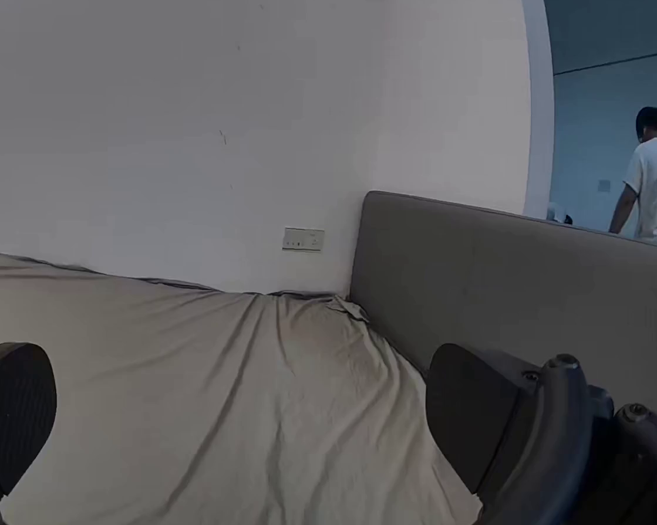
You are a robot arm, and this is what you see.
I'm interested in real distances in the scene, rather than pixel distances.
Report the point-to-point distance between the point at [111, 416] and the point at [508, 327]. 84.8 cm
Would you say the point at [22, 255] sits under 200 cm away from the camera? yep
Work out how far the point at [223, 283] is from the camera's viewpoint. 141.0 cm
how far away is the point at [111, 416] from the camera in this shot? 55.4 cm
